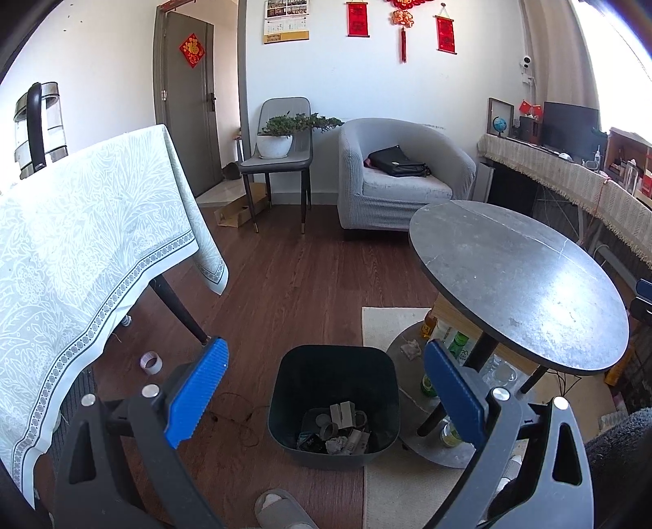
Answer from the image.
more remote of point <298, 242> and point <517, 311>: point <298, 242>
depth difference (point <215, 189> farther than point <494, 396>): 231.1 centimeters
point <164, 224> depth: 41.0 centimeters
